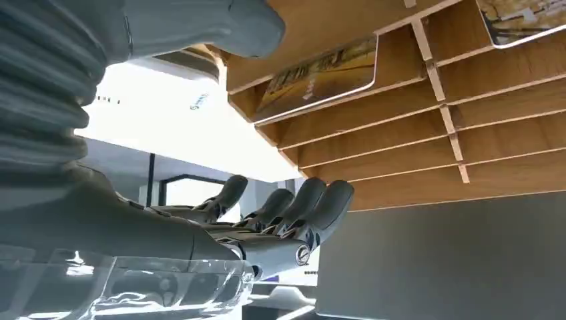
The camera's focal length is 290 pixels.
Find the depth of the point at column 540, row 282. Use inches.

Roughly 9 inches

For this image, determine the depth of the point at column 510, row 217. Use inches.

Roughly 10 inches

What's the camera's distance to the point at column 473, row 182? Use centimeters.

Roughly 19 centimeters

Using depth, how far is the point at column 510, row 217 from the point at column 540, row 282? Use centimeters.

Roughly 6 centimeters

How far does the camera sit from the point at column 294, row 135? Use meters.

Roughly 0.19 meters

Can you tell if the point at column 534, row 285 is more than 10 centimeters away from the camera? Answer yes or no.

Yes

